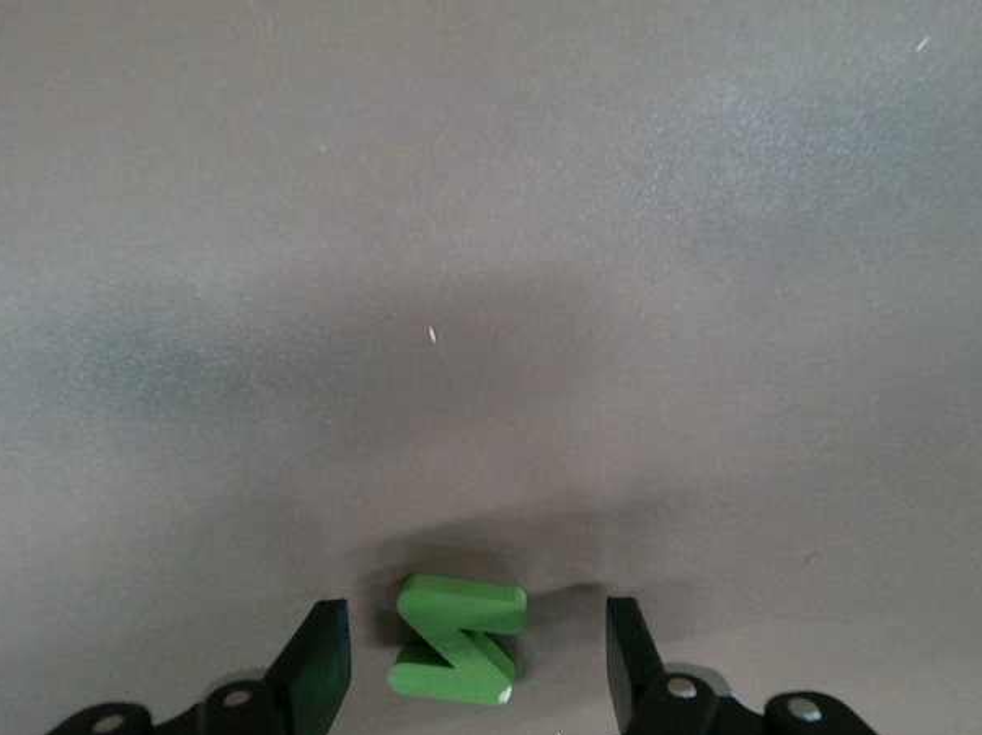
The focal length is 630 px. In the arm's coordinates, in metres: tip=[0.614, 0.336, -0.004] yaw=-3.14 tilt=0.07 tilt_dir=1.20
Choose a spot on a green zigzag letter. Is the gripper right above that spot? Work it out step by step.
Green zigzag letter: at (455, 641)
Spot straight below the gripper: (476, 623)
Gap right in the picture ≈ -0.004 m
Gap up in the picture ≈ 0.000 m
Picture right, in the arm's axes = (cos(yaw), sin(yaw)) = (cos(-3.14), sin(-3.14)) = (-1.000, -0.002)
Picture up, in the arm's axes = (-sin(yaw), cos(yaw)) = (0.002, -1.000)
Move = gap right × picture right + gap up × picture up = -0.004 × (-1.000, -0.002) + 0.000 × (0.002, -1.000) = (0.004, 0.000) m
Goal = tip + move = (0.614, 0.336) + (0.004, 0.000) = (0.618, 0.336) m
Distance to move = √(0.004² + 0.000²) = 0.004 m
Lined up (within 0.02 m)? 0.004 < 0.02, so yes
